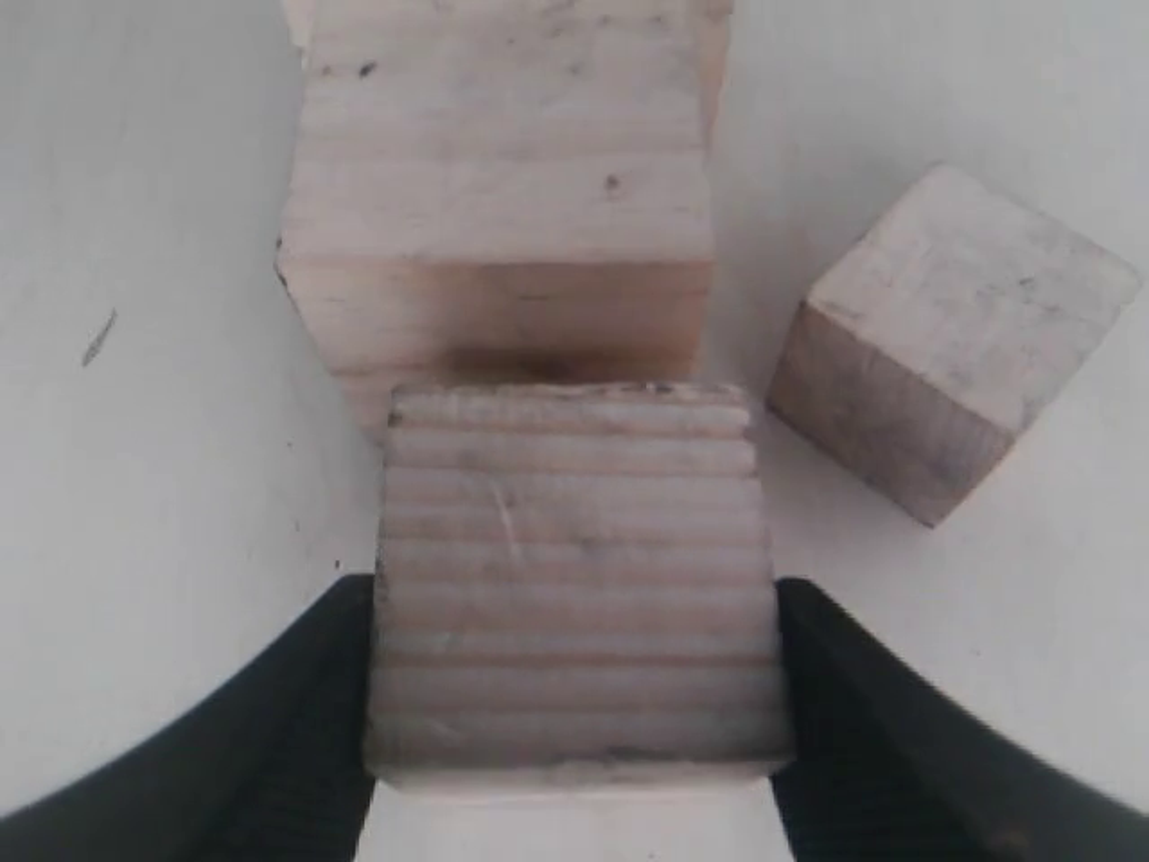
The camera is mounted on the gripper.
1. I'm about to grab the smallest cube. How wide is it? (Unit: centimetres) Leave out the unit.
3.7
2. The smallest cube length? (Unit: centimetres) Leave out the unit.
5.3
3. Depth reading at the smallest cube? (Unit: centimetres) Leave out the unit.
13.4
